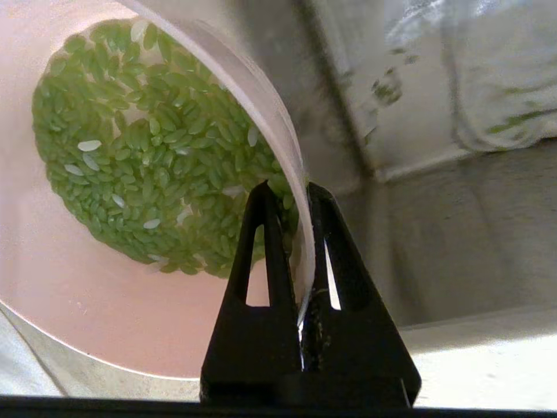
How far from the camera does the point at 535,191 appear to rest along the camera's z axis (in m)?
0.278

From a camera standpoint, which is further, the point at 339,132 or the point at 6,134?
the point at 339,132

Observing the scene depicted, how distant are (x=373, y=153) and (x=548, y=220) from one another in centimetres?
15.8

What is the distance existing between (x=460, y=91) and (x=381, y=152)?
83 millimetres

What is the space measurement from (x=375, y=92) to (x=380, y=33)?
0.049m

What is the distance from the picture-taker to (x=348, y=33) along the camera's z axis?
12.96 inches

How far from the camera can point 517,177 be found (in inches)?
11.74

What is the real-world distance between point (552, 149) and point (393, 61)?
0.477ft

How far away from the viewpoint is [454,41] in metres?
0.307

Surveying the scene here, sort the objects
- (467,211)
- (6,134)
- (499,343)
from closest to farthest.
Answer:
(6,134)
(499,343)
(467,211)

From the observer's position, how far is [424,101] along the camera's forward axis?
338mm

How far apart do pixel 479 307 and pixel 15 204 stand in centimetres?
24.8

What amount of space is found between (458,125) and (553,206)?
10.9cm

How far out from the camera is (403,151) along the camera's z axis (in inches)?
14.25

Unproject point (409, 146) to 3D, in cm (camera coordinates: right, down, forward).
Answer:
(12.3, -5.9, 35.9)

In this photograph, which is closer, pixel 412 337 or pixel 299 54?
pixel 412 337

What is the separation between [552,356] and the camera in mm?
203

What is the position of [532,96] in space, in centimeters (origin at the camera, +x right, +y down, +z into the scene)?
(20.4, -9.1, 31.1)

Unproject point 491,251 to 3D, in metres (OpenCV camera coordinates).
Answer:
(0.138, 0.028, 0.249)

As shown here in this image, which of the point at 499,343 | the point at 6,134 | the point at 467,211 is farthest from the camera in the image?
the point at 467,211

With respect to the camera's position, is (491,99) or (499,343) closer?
(499,343)

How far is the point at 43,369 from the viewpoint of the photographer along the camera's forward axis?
0.912ft

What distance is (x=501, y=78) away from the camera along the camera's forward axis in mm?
310
